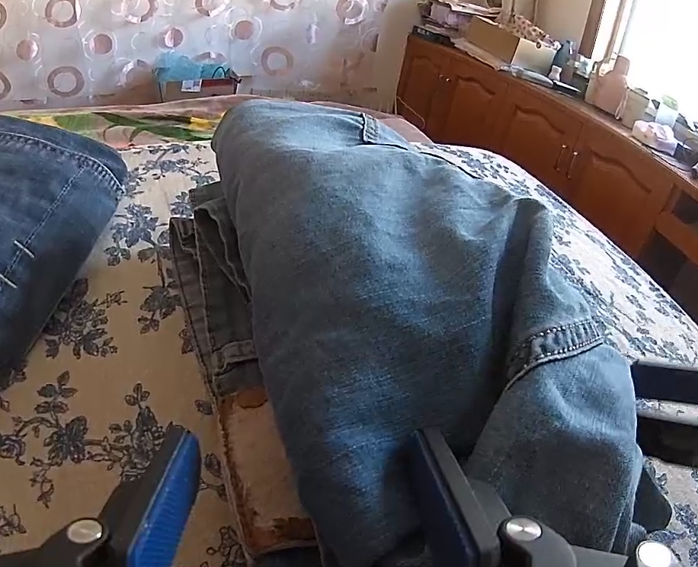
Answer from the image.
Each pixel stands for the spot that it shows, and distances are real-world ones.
(1) How far are the spot at (633, 158) and the spot at (13, 14) from each other?
Solution: 224.7 cm
(2) How far are the spot at (222, 550) and the spot at (77, 528) from each other?
Solution: 8.5 cm
(3) How far are the spot at (663, 469) and the spot at (103, 499) from each other?
Solution: 27.1 cm
(4) camera to the spot at (77, 528) distance pls
Solution: 6.4 cm
(5) Quick one: the spot at (103, 499) or the spot at (13, 14), which is farther out from the camera?
Solution: the spot at (13, 14)
(6) In this photo, does the spot at (633, 158) lie less than 300 cm from the point the shot was taken from? Reply YES or NO.
Solution: YES
(7) Okay, the spot at (663, 469) versus the spot at (677, 286): which one's closer to the camera?
Solution: the spot at (663, 469)
(8) depth of the spot at (222, 550)
Solution: 13.5 cm
